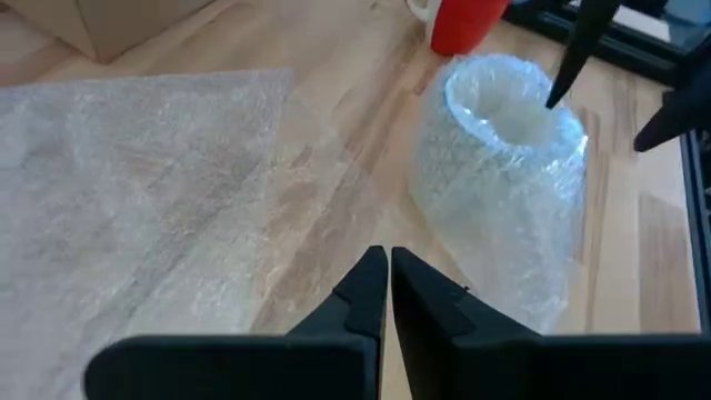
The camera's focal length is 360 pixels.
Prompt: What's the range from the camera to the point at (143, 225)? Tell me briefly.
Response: From the lens, the point at (143, 225) is about 10.4 inches away.

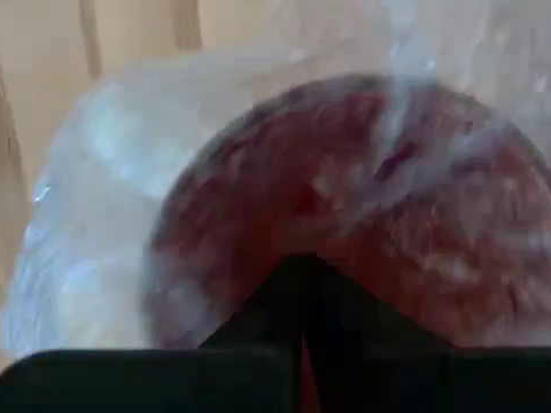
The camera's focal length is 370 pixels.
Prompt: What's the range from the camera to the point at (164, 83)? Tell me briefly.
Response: From the lens, the point at (164, 83) is about 6.1 inches away.

